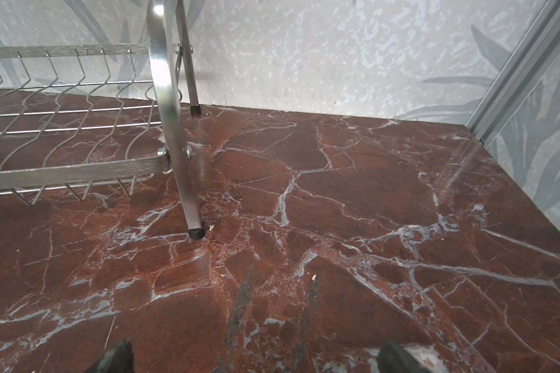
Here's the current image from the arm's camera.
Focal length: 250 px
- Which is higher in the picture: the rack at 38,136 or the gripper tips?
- The rack at 38,136 is higher in the picture.
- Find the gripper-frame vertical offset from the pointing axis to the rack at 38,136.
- Shift 2.6 cm up.
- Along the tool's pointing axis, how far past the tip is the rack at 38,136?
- Something like 27.7 cm.
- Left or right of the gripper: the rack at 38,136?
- It's left for the rack at 38,136.
